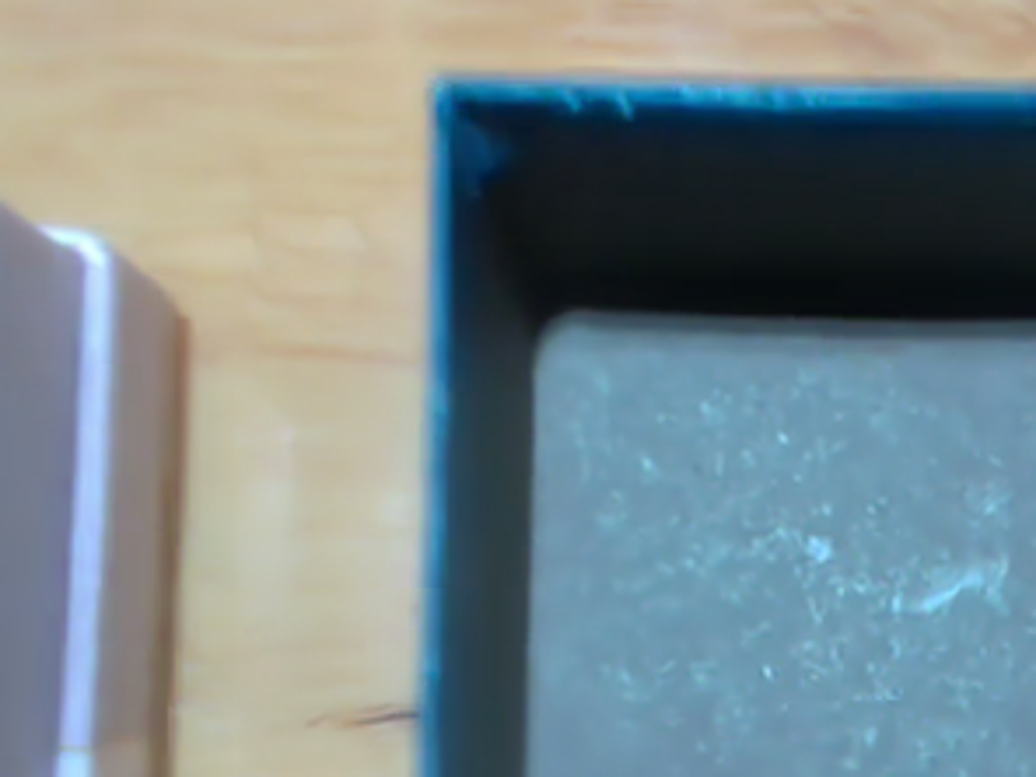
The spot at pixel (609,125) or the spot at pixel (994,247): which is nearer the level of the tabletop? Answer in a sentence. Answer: Of the spot at pixel (609,125) and the spot at pixel (994,247), the spot at pixel (994,247) is lower.
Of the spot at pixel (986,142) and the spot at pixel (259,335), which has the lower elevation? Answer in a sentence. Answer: The one that's lower is the spot at pixel (259,335).
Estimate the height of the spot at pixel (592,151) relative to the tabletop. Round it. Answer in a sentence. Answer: Relative to the tabletop, the height of the spot at pixel (592,151) is 6cm.
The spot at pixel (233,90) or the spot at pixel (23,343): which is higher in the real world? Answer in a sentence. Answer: Of the spot at pixel (233,90) and the spot at pixel (23,343), the spot at pixel (23,343) is higher.
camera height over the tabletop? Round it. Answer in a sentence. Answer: The camera is 26cm above the tabletop.
